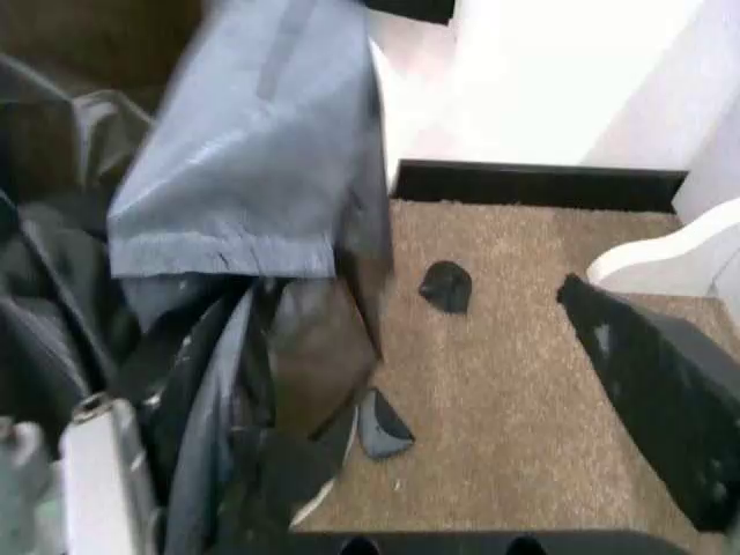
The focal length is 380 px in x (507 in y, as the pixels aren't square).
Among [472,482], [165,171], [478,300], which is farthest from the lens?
[478,300]

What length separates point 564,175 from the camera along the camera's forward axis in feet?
1.681

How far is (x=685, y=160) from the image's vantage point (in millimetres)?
486

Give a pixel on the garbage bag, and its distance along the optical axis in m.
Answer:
(249, 195), 0.094 m

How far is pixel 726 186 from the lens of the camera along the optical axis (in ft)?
1.441

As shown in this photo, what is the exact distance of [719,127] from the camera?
44.9 centimetres

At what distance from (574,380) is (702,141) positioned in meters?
0.289

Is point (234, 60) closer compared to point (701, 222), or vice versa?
point (234, 60)

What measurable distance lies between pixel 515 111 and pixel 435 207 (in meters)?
0.141

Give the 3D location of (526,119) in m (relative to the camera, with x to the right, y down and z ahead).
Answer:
(0.203, -0.150, 0.468)

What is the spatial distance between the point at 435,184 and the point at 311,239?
1.494 feet

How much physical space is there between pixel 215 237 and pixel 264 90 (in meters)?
0.031

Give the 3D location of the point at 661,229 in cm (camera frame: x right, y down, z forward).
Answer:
(41.8, -5.3, 52.3)

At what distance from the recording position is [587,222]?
531 mm

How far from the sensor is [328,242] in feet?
0.343

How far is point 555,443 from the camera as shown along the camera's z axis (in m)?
0.387

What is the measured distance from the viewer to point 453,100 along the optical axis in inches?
18.07

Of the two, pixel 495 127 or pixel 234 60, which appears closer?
pixel 234 60
